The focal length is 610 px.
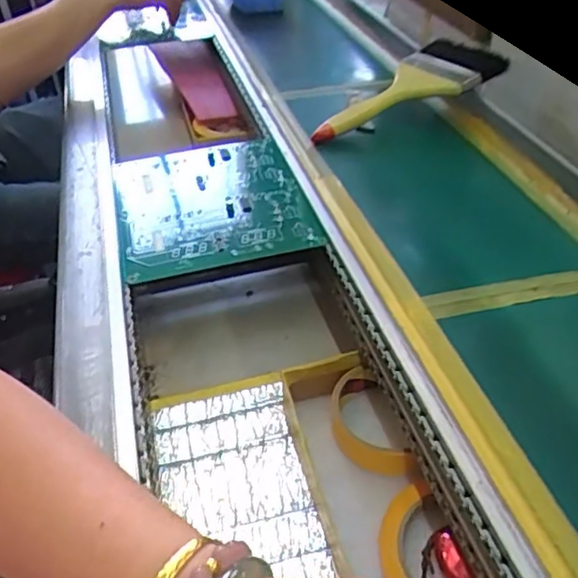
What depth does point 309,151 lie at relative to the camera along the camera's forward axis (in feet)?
2.011

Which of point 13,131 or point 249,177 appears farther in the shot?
point 13,131

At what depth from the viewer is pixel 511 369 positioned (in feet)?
1.214

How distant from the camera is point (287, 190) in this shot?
0.573m

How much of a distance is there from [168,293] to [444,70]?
360mm

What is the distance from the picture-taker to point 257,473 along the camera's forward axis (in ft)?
1.475

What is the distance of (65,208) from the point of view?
56.6 cm

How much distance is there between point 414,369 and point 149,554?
0.207m

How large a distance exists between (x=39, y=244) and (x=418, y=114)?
0.633 m

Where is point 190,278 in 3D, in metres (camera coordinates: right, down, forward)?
(-0.093, -0.010, 0.577)

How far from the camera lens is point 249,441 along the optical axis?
0.480 metres

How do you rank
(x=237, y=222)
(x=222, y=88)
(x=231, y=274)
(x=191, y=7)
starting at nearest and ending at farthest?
1. (x=237, y=222)
2. (x=231, y=274)
3. (x=222, y=88)
4. (x=191, y=7)

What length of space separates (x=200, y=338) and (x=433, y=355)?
268mm

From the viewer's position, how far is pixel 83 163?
0.640m

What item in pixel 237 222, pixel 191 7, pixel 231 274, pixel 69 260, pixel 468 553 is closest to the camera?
pixel 468 553

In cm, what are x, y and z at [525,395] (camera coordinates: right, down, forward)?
(14.1, 6.3, 36.3)

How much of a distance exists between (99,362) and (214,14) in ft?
2.848

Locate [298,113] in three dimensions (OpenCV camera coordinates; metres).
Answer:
(0.012, -0.209, 0.722)

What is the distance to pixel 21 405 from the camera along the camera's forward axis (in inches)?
11.78

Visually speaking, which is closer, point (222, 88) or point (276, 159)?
point (276, 159)

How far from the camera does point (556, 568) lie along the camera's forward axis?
0.285m

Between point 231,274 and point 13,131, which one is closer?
point 231,274

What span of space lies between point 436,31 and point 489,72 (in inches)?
8.84
